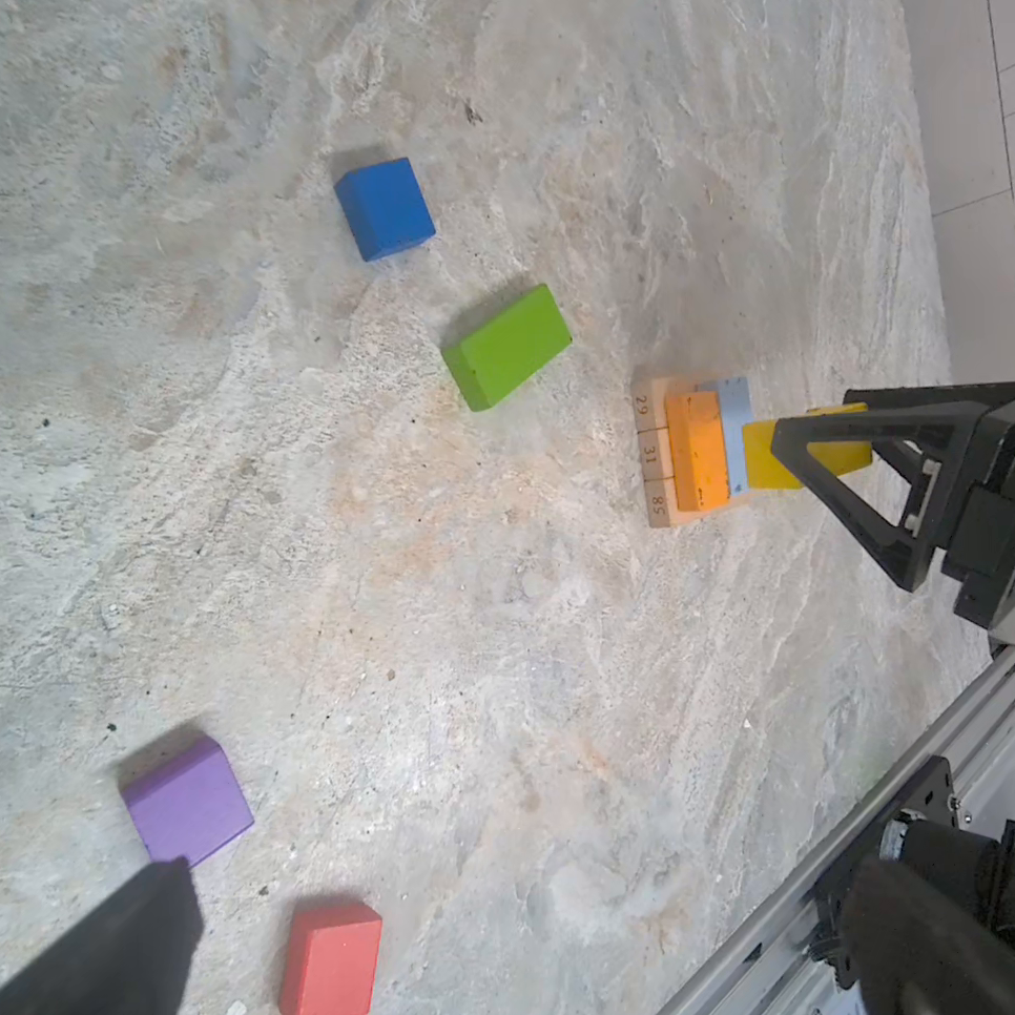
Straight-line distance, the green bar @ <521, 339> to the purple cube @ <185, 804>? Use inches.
~8.3 in
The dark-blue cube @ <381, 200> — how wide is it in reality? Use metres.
~0.031 m
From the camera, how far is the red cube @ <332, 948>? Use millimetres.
~251 mm
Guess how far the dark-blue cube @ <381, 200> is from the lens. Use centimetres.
~27.9 cm
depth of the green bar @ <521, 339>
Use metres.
~0.319 m
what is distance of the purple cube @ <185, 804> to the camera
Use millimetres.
~222 mm
